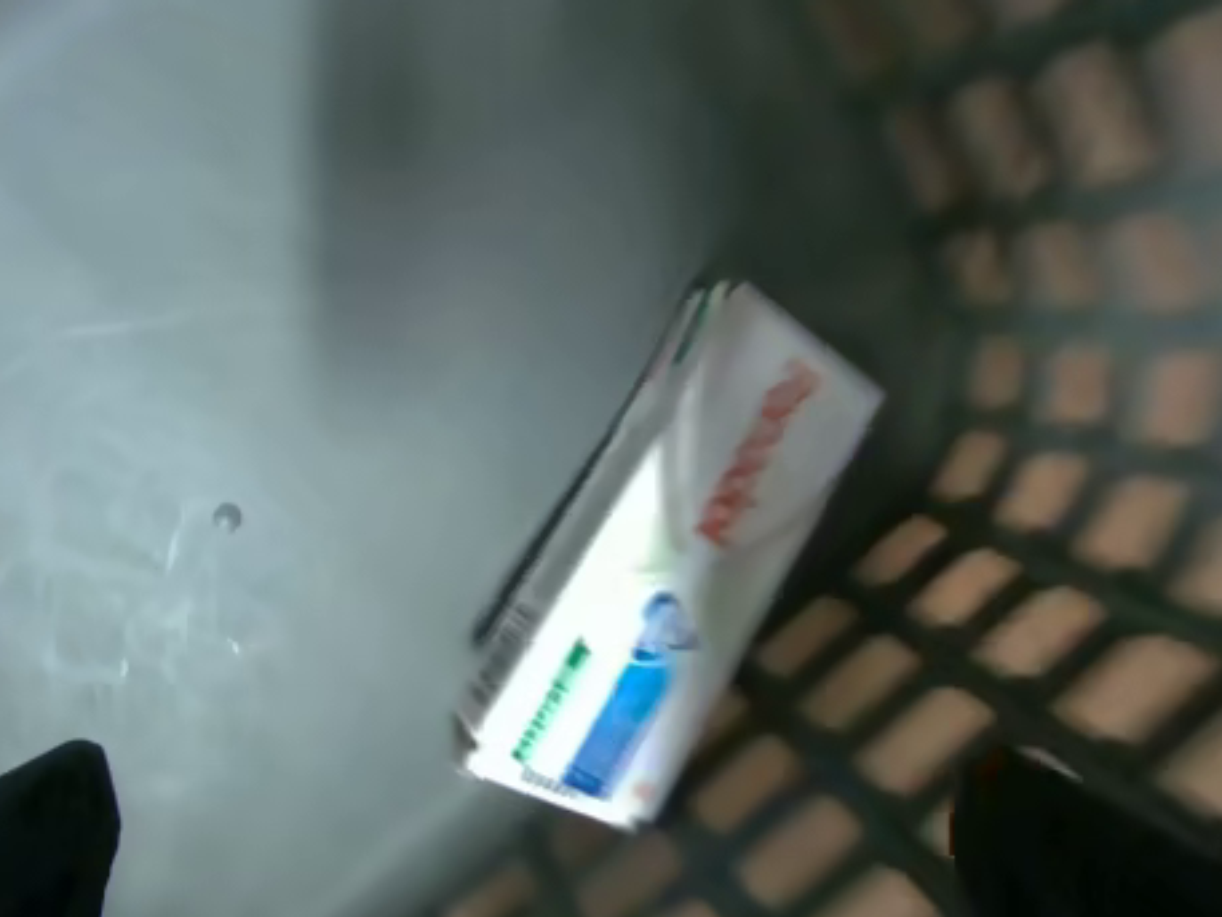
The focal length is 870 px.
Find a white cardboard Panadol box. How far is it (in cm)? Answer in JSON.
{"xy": [643, 592], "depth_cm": 20.1}
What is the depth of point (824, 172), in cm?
21.4
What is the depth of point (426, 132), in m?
0.196
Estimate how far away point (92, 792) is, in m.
0.091
